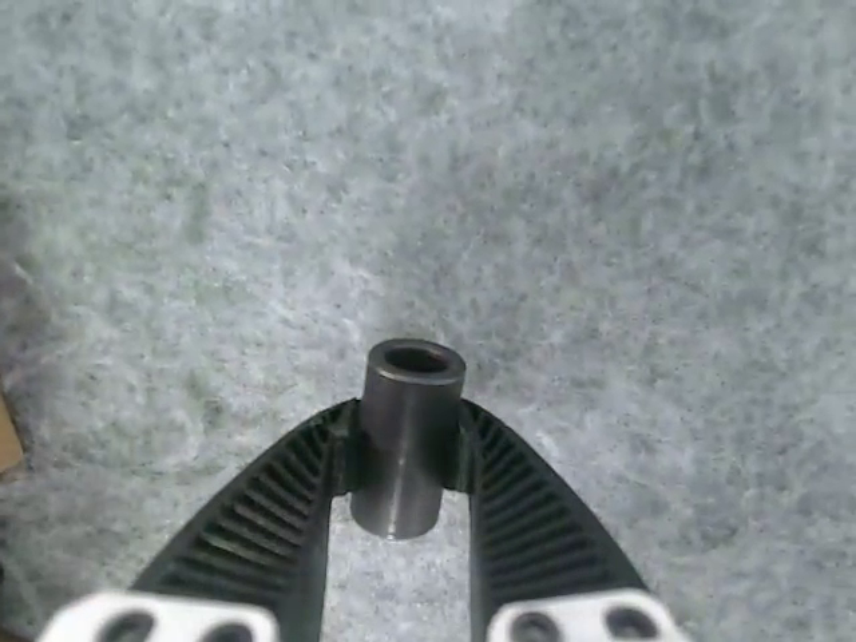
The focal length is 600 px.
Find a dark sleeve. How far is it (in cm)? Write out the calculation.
Location: (408, 448)
Edge pixels: (398, 537), (417, 339)
Span in the image = √((417 - 398)² + (537 - 339)²) = 199 px
Real span ≈ 4.0 cm
Distance = focal length × real span / span in the image = 600 × 4.0 / 199 = 12.1 cm
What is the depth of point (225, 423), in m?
0.149
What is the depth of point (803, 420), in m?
0.142
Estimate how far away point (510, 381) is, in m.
0.144
